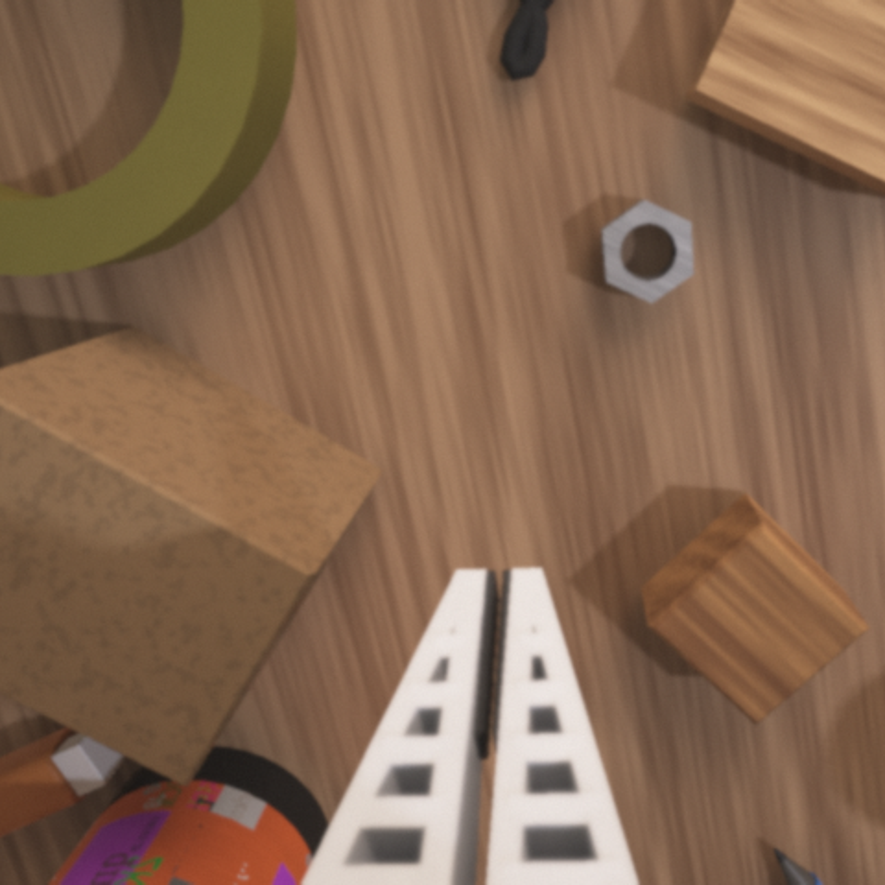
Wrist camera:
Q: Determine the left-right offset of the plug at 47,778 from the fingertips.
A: 11.9 centimeters to the left
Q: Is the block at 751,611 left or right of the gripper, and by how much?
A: 5.1 centimeters to the right
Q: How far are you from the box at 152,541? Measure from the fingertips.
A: 6.8 centimeters
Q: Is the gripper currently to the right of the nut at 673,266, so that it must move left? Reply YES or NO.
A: NO
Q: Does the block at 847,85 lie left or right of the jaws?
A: Right
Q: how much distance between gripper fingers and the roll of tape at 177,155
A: 11.2 centimeters
